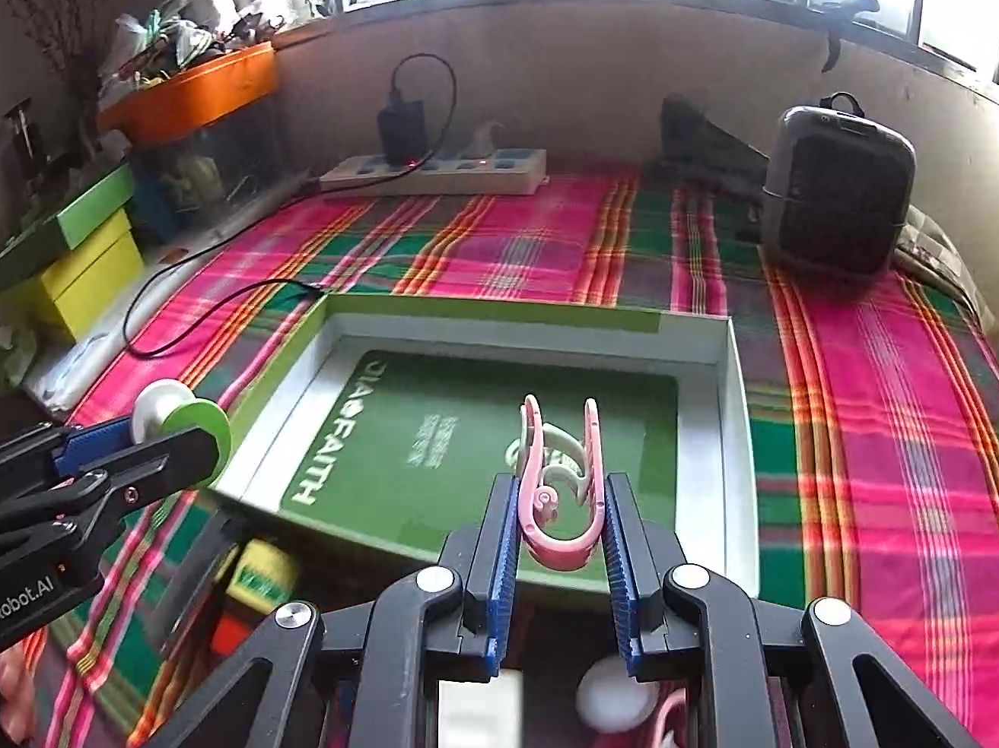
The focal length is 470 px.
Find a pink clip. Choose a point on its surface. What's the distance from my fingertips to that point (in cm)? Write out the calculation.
Where the fingertips would meet: pixel (559, 500), depth ≈ 12.9 cm
Pink clip: pixel (539, 500), depth ≈ 11.2 cm
Ahead = object depth - fingertip depth = 11.2 - 12.9 = -1.7 cm
Right of the fingertips ≈ -0.5 cm
Down from the fingertips ≈ -0.5 cm
Straight-line distance = sqrt(ahead^2 + right^2 + down^2) = sqrt((-1.7)^2 + (-0.5)^2 + (-0.5)^2) = 1.8 cm
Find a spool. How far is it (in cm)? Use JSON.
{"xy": [167, 407], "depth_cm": 12.4}
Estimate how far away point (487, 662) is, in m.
0.063
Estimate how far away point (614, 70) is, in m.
0.427
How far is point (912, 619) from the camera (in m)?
0.144
